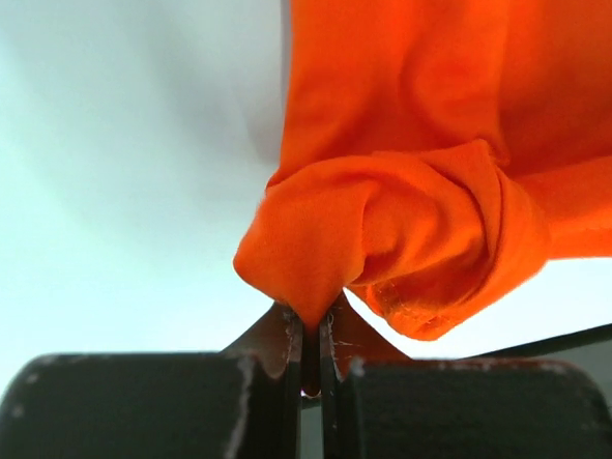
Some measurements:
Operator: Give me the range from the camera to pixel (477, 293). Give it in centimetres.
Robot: 15.0 cm.
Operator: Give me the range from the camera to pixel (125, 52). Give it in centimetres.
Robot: 15.4 cm.
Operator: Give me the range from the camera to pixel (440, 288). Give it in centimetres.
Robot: 15.3 cm.
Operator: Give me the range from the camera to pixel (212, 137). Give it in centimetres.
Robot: 17.2 cm.
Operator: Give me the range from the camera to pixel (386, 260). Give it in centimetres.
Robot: 13.6 cm.
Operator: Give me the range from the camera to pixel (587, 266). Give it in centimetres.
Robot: 21.8 cm.
